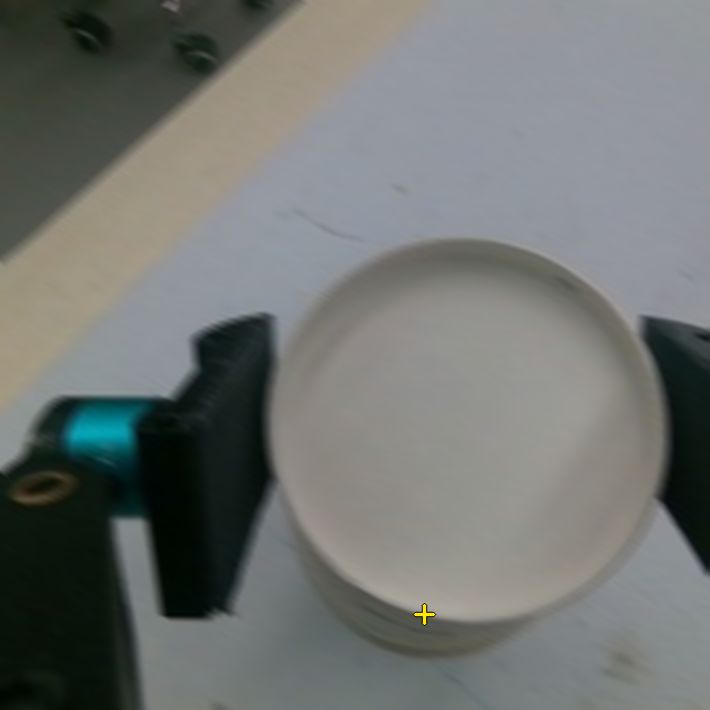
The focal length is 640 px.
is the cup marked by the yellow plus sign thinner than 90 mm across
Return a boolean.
True
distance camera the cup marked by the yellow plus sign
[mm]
69 mm.
